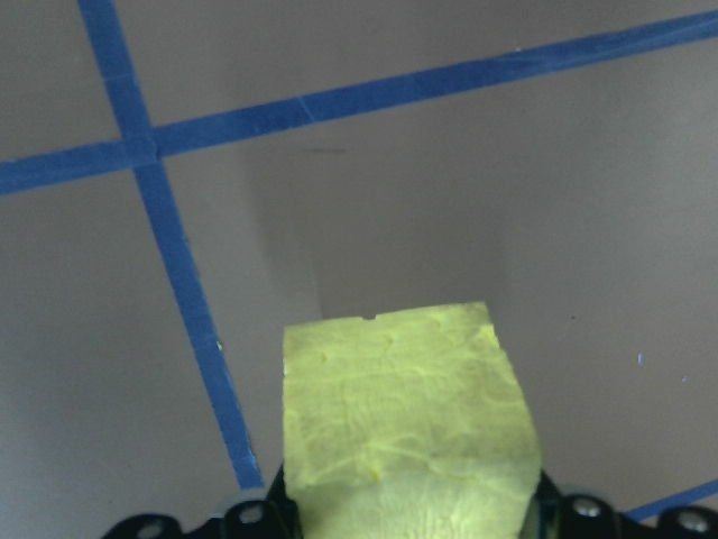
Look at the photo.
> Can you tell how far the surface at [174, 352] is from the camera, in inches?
7.8
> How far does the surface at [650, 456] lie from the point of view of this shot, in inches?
10.4
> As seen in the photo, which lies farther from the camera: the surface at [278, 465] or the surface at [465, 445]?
surface at [278, 465]
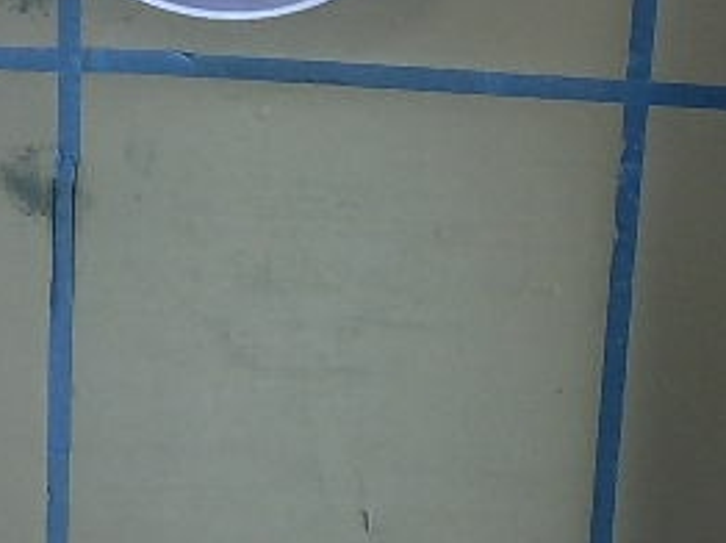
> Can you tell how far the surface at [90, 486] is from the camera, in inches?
23.1
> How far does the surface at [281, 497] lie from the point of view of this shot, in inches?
22.7
